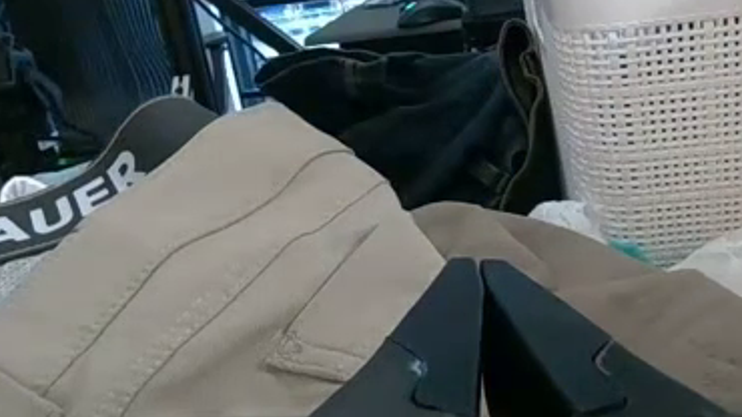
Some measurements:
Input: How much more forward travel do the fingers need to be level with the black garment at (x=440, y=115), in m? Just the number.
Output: 0.381
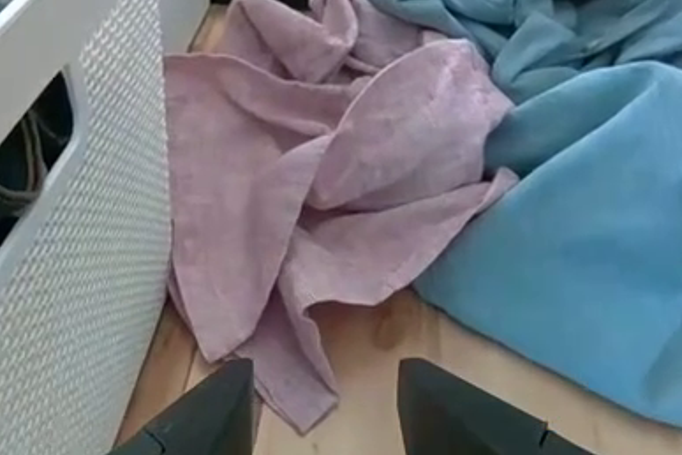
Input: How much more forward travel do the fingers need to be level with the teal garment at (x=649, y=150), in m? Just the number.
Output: 0.173
